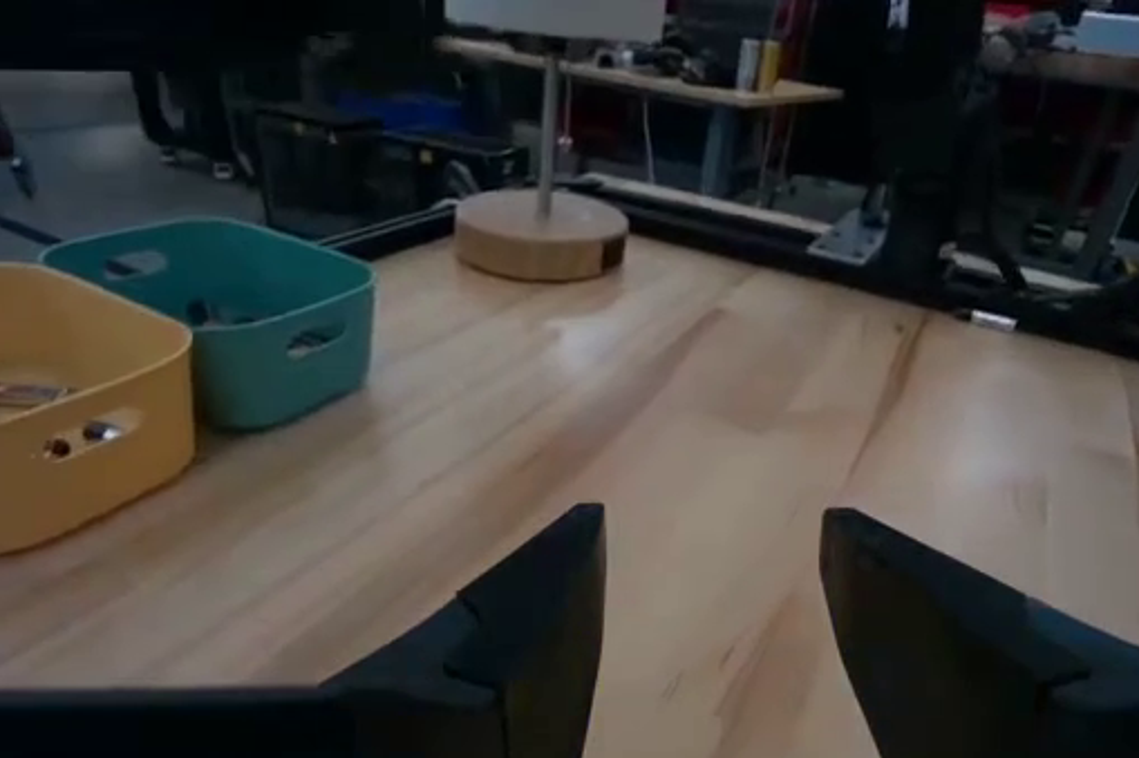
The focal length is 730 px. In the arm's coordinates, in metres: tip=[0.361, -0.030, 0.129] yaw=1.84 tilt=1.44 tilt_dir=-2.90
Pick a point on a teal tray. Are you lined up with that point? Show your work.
Teal tray: at (269, 294)
Where the gripper would land if lowered vertically: below the picture
Error right in the picture ≈ -0.216 m
Error up in the picture ≈ 0.318 m
Picture right, in the arm's axes = (cos(yaw), sin(yaw)) = (cos(1.84), sin(1.84)) = (-0.266, 0.964)
Picture up, in the arm's axes = (-sin(yaw), cos(yaw)) = (-0.964, -0.266)
Move = error right × picture right + error up × picture up = -0.216 × (-0.266, 0.964) + 0.318 × (-0.964, -0.266) = (-0.249, -0.293) m
Goal = tip + move = (0.361, -0.030) + (-0.249, -0.293) = (0.112, -0.323) m
Distance to move = √((-0.249)² + (-0.293)²) = 0.385 m
Lined up (within 0.02 m)? 0.385 ≥ 0.02, so no
